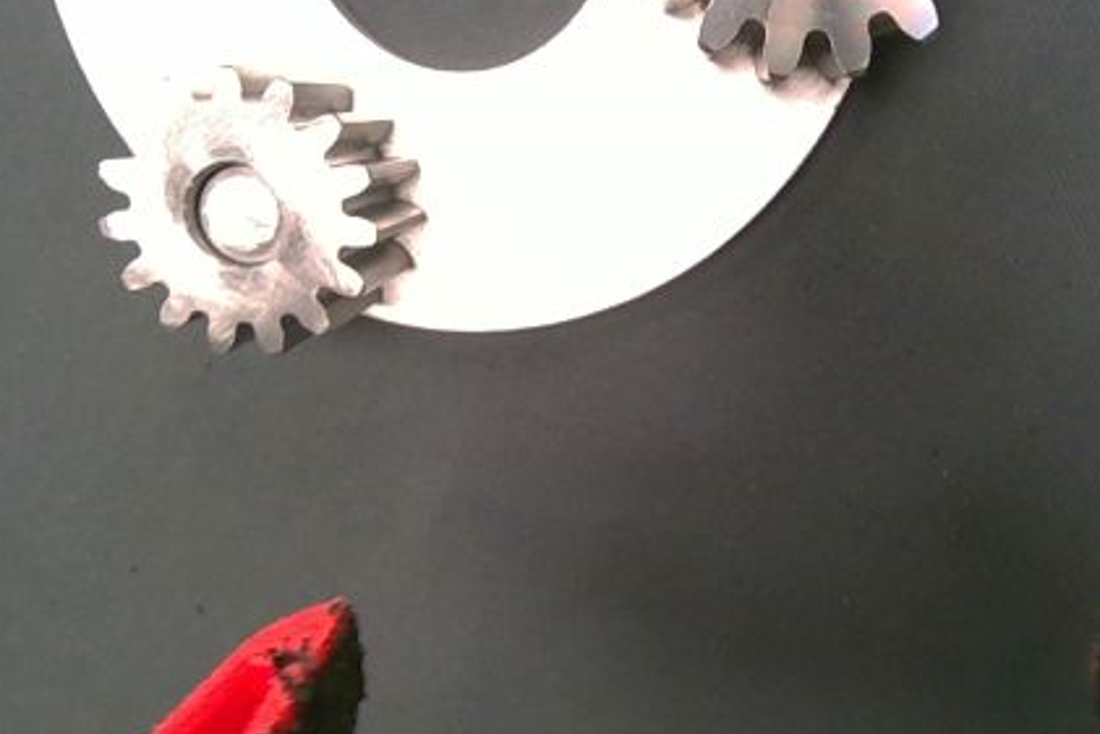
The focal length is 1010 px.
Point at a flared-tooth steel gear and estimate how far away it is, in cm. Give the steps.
Position in the image: (273, 215)
Edge pixels: (161, 317), (349, 114)
Span in pixels = sqrt((349 - 161)**2 + (317 - 114)**2) = 277 px
True span ~ 4.3 cm
Depth = focal length * true span / span in pixels = 1010 * 4.3 / 277 = 15.7 cm
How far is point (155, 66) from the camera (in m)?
0.168
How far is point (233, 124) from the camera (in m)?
0.144
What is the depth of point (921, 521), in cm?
19.3
